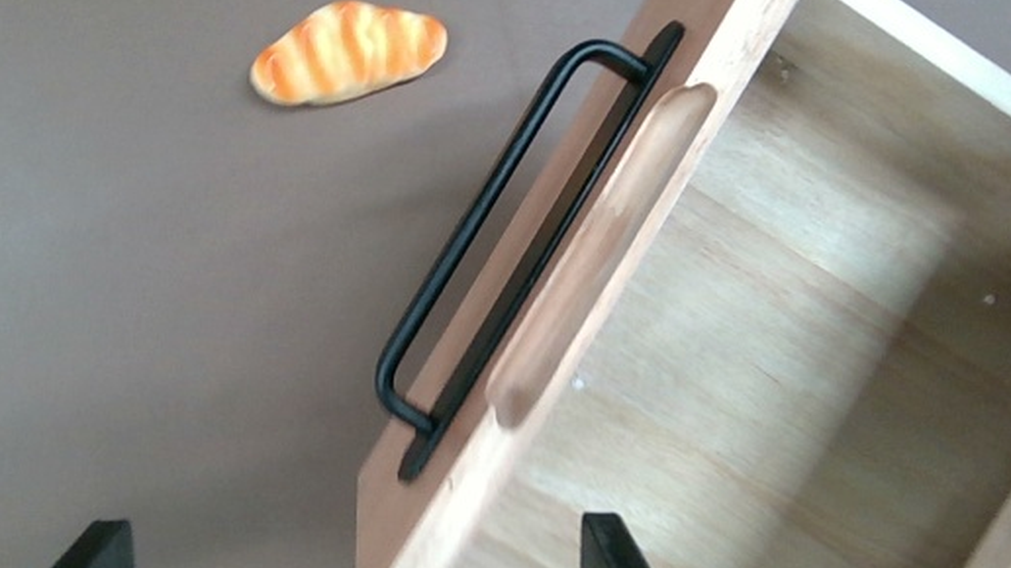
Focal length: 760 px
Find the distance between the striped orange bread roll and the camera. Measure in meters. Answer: around 0.509 metres
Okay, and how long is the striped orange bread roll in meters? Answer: around 0.132 metres
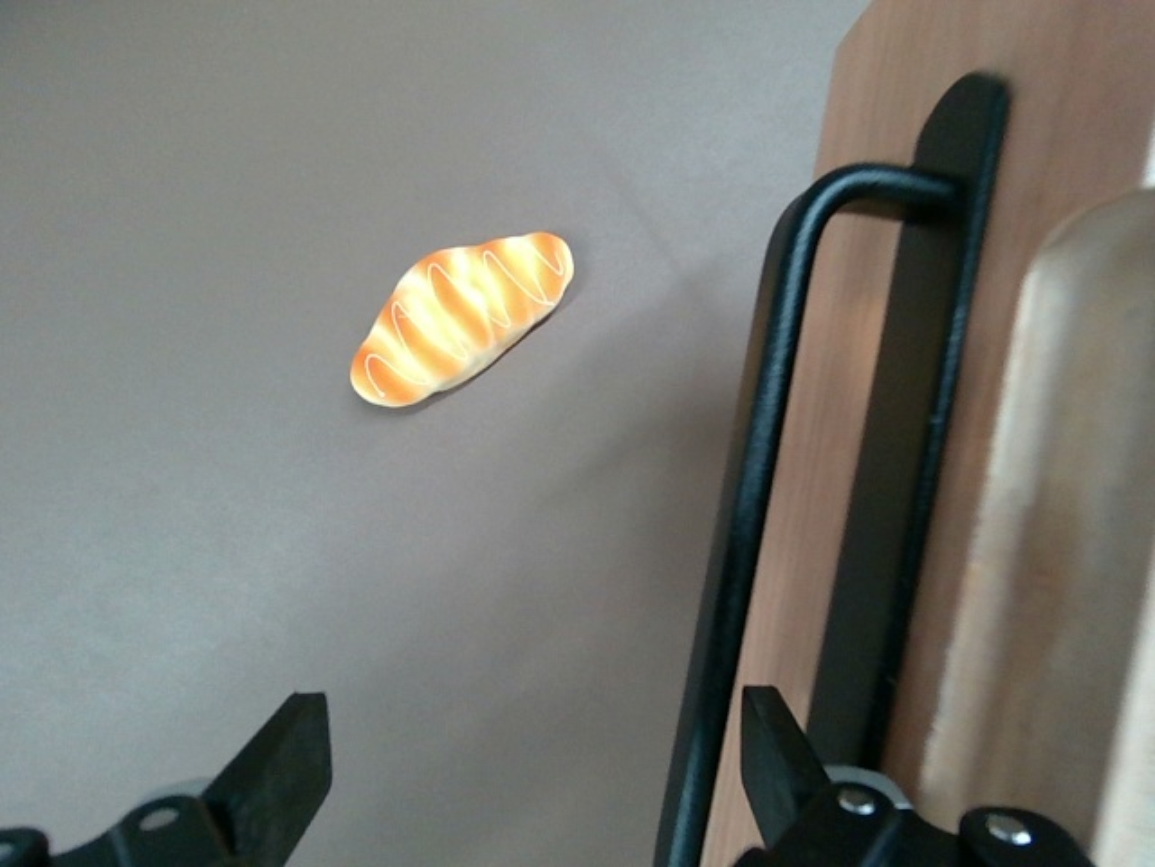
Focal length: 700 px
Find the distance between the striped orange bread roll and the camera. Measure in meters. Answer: around 0.359 metres
